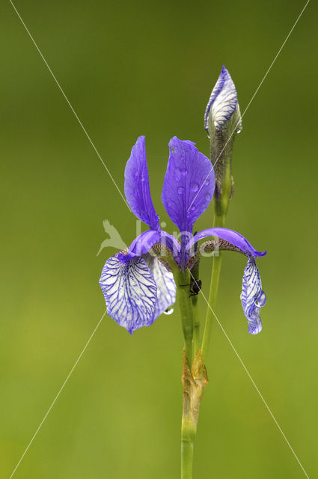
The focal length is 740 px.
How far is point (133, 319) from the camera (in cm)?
26.8
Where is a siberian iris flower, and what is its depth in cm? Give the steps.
Pixel: (150, 268)
Opposite edges: (149, 325), (183, 141)
Apparent size = sqrt((183 - 149)^2 + (325 - 141)^2) = 187 px
Physical size ≈ 7.0 cm
Distance = focal length * physical size / apparent size = 740 * 7.0 / 187 = 27.7 cm
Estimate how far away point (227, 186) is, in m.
0.31
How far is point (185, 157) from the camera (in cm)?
27.9
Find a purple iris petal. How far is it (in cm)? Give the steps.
Pixel: (187, 184)
Opposite edges: (186, 230), (187, 141)
Apparent size = sqrt((187 - 186)^2 + (230 - 141)^2) = 89 px
Physical size ≈ 3.4 cm
Distance = focal length * physical size / apparent size = 740 * 3.4 / 89 = 28.3 cm
